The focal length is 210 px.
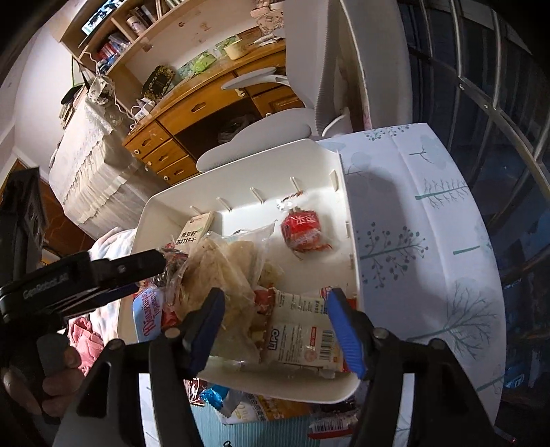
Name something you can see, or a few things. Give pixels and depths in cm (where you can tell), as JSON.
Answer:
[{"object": "white bin", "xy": [343, 206]}, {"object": "tree-print tablecloth", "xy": [412, 224], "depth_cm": 21.4}, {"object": "white wrapped pack", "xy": [302, 340], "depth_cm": 15.5}, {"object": "small red packet", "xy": [302, 230], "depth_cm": 23.6}]

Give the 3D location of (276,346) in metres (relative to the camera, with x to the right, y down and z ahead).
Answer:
(0.000, 0.087, 0.150)

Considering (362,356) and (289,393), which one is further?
(289,393)

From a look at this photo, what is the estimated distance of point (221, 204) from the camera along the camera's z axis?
329 mm

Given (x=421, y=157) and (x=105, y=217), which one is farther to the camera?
(x=105, y=217)

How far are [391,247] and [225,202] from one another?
9.71 inches

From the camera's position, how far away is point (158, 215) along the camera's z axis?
332mm

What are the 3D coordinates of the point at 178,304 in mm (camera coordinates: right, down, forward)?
(-88, 61, 167)

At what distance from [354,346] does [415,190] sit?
0.240 m

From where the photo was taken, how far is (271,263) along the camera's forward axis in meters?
0.258

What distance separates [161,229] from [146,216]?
0.037 meters

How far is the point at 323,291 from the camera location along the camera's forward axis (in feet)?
0.714

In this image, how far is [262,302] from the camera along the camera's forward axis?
17.0 cm

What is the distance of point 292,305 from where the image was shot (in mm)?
168

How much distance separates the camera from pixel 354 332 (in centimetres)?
7.7

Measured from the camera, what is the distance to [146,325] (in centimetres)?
16.2

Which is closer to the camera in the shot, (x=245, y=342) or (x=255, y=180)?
(x=245, y=342)

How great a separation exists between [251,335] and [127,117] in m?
1.586
